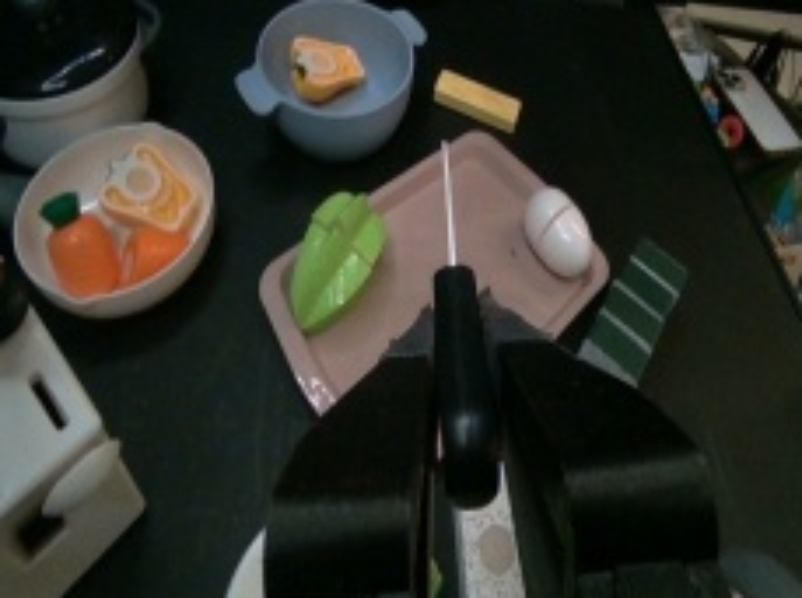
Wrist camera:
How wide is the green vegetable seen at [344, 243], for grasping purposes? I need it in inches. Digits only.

1.8

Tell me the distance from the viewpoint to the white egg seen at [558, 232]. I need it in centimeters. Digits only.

38.0

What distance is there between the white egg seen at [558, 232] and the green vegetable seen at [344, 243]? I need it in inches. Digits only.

5.7

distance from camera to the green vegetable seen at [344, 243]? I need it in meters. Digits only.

0.346

